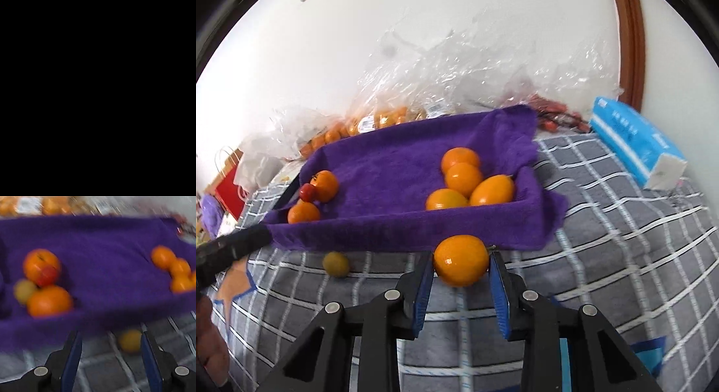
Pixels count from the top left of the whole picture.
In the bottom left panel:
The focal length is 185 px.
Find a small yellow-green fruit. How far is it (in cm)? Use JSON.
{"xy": [130, 340], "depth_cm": 16.9}
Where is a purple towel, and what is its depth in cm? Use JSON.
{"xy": [90, 258], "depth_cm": 27.1}
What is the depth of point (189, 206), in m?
0.47
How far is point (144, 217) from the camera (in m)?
0.35
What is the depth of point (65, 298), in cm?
16.6
